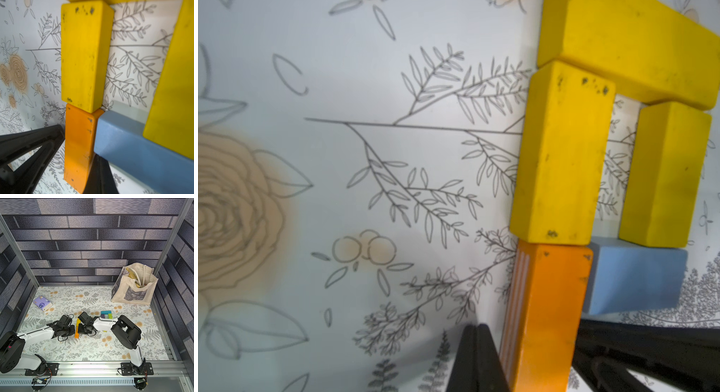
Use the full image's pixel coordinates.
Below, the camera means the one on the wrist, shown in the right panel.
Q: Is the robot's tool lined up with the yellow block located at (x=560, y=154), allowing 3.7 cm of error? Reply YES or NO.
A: NO.
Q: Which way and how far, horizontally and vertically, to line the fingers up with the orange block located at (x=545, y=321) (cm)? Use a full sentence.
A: Depth aside, aligning with the orange block located at (x=545, y=321) needs a move of 2.7 cm right and 1.0 cm up.
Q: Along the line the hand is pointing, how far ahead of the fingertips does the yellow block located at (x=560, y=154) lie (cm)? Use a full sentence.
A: The forward offset of the yellow block located at (x=560, y=154) from the gripper's fingertips along the tool axis is 1.9 cm.
